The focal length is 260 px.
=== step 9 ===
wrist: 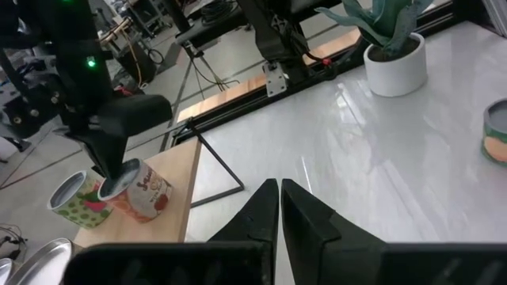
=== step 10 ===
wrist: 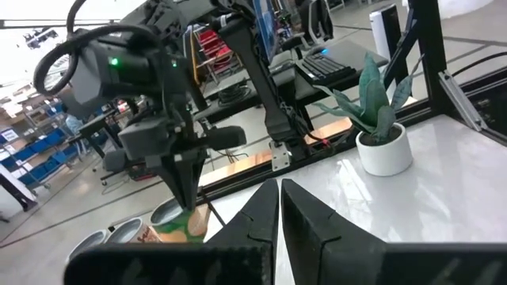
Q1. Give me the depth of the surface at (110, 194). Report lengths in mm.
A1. 3643 mm

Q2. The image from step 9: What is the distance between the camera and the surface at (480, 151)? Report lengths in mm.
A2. 337 mm

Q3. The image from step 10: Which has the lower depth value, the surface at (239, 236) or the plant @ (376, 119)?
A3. the surface at (239, 236)

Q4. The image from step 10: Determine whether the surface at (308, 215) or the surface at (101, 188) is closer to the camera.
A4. the surface at (308, 215)

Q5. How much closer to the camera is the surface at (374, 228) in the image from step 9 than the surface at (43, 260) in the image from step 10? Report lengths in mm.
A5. 2462 mm

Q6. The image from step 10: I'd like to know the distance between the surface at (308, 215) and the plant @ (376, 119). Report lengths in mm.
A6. 451 mm

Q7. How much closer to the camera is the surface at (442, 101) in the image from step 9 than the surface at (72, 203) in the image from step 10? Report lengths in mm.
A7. 3659 mm

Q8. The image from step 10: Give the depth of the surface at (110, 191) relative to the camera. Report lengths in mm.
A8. 3774 mm

